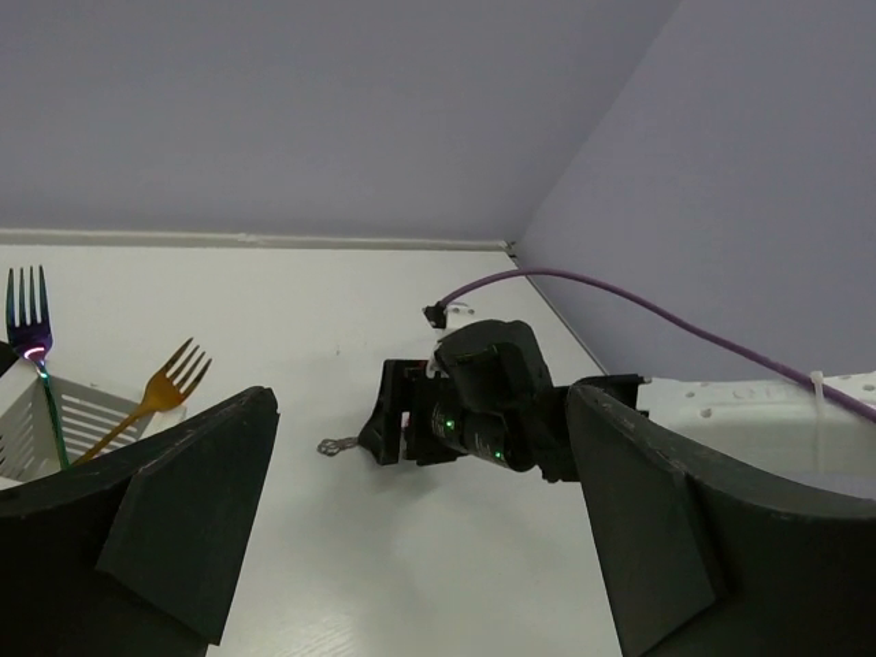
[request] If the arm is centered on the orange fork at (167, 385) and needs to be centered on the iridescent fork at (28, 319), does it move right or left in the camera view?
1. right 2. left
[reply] 2
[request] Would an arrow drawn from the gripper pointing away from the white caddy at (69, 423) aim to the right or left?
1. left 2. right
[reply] 2
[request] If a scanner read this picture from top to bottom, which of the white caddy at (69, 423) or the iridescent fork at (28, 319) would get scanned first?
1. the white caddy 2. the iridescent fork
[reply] 2
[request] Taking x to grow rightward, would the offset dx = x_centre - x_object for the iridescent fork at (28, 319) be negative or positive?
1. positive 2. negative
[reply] 1
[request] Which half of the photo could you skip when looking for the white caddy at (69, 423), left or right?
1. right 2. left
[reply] 1
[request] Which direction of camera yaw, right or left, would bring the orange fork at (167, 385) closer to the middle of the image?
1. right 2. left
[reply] 2
